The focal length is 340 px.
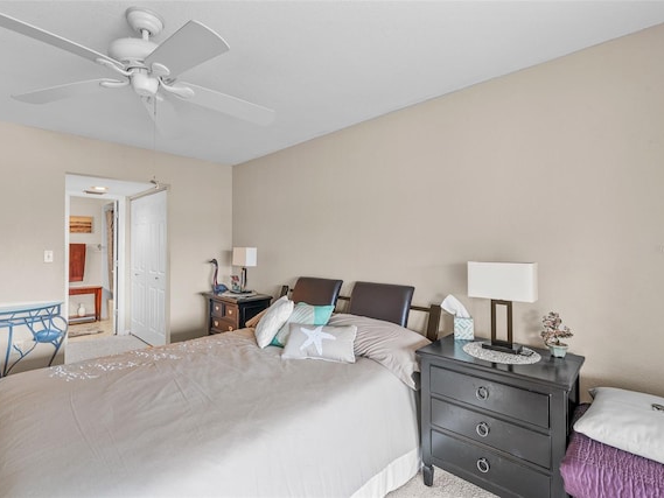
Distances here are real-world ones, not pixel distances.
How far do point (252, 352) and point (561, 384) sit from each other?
5.65 feet

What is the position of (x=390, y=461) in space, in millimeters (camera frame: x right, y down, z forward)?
(306, 1126, 1832)

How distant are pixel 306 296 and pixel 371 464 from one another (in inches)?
66.8

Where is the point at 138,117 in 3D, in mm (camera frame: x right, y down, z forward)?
(-1632, -1107, 2850)

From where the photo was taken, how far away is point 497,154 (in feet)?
7.46

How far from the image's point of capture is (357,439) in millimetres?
1673

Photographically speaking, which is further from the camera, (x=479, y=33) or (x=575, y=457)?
(x=479, y=33)

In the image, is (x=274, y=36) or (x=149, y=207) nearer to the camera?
(x=274, y=36)

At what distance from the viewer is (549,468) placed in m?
1.59

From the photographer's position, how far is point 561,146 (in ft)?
6.68

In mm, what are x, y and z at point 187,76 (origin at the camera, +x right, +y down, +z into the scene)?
(-930, -1105, 2179)

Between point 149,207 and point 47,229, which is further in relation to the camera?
point 149,207

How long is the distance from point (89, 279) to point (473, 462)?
6.88 meters

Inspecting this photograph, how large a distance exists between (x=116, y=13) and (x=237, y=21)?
0.55m

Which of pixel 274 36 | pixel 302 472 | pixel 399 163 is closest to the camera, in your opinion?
pixel 302 472

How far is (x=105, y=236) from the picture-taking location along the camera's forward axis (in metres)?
6.23

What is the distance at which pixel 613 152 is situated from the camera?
74.0 inches

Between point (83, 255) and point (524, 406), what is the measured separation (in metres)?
7.04

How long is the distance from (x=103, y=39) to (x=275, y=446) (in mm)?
2118

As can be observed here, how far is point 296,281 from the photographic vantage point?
351 centimetres

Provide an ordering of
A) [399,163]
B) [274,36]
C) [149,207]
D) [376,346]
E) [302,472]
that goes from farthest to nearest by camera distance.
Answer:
[149,207], [399,163], [376,346], [274,36], [302,472]

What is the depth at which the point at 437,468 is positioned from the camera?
2.11 m

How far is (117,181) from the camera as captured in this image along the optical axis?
12.2ft
